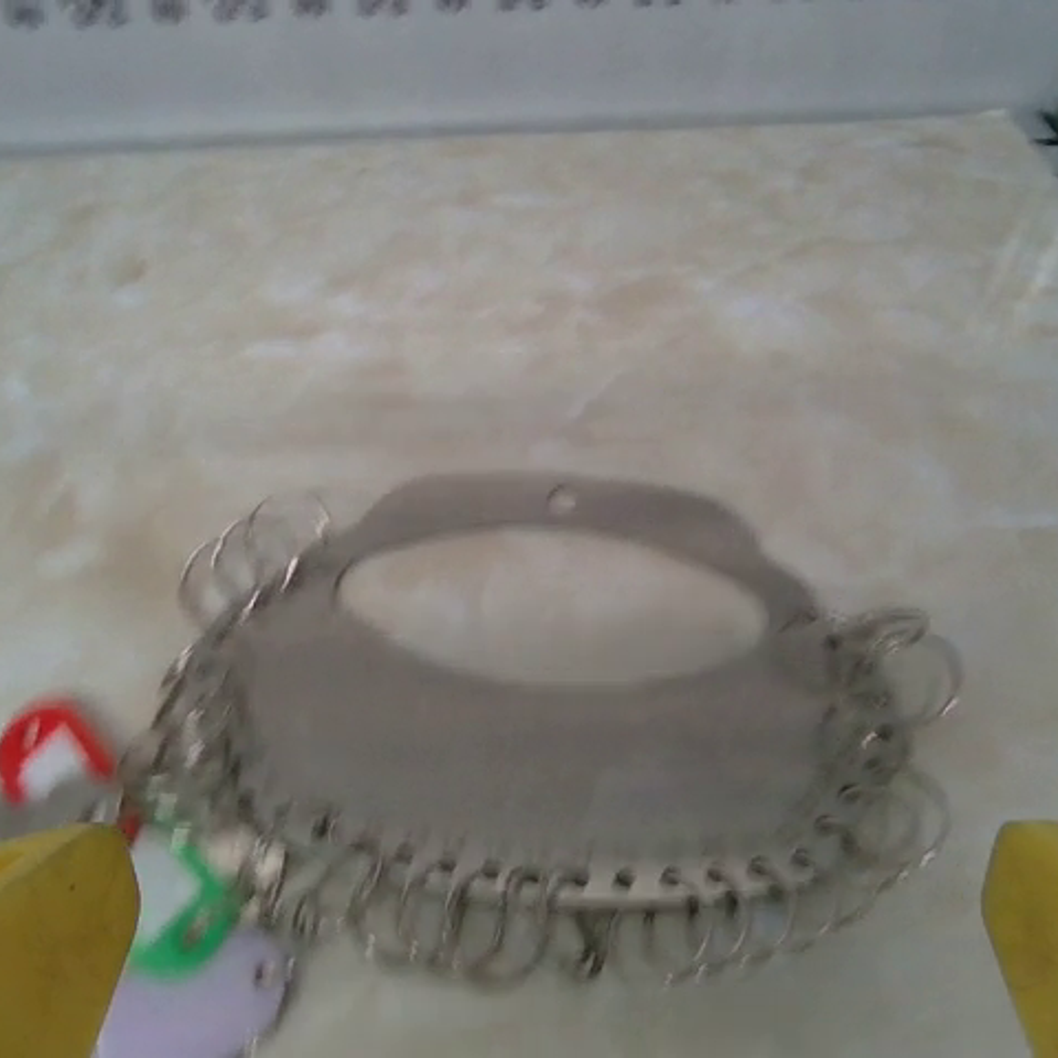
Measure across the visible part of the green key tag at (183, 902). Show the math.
Actual size ≈ 2.8 cm
Opposite edges: (181, 976), (186, 841)
Size in the image = √((186 - 181)² + (976 - 841)²) = 135 px
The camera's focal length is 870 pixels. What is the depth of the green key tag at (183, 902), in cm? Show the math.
Distance = focal length · actual size / size in the image = 870 · 2.8 / 135 = 18.0 cm
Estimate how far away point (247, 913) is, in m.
0.185
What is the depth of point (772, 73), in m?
0.398
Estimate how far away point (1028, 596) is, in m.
0.234
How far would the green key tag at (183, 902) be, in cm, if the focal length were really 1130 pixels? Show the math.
Distance = focal length · actual size / size in the image = 1130 · 2.8 / 135 = 23.4 cm
